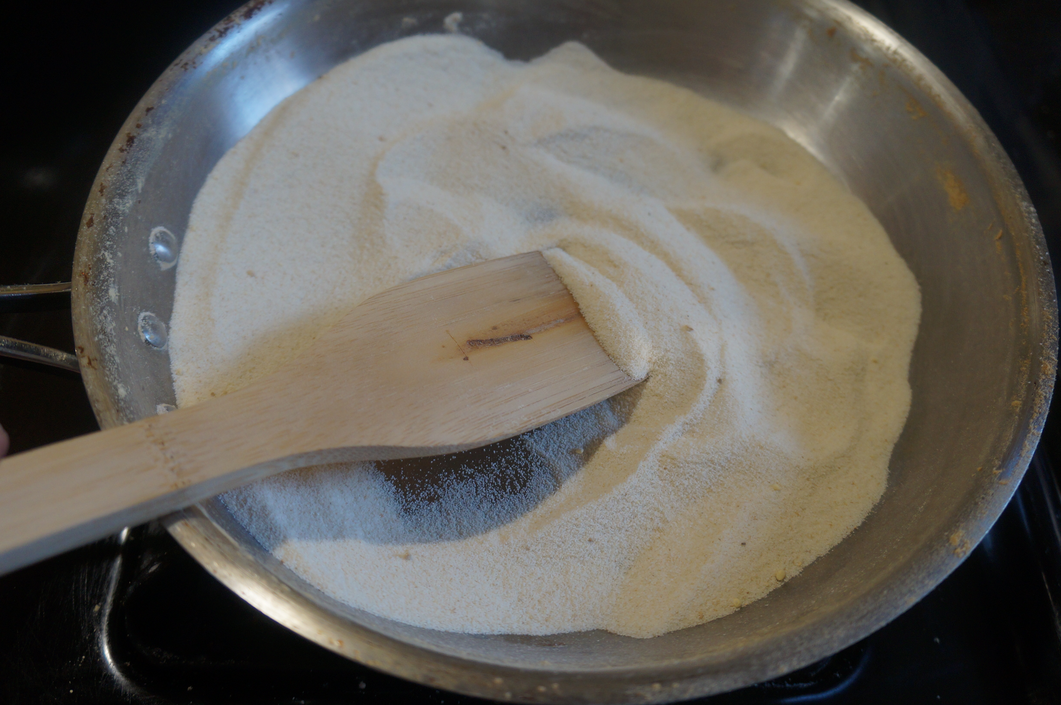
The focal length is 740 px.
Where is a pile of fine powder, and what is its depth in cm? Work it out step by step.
Location: (653, 291)
Edges: (191, 217), (891, 445)
Span in pixels = sqrt((891 - 191)**2 + (445 - 217)**2) = 736 px
True span ~ 23.0 cm
Depth = focal length * true span / span in pixels = 740 * 23.0 / 736 = 23.1 cm
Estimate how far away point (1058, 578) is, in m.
0.216
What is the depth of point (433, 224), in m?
0.242
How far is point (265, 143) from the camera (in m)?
0.256
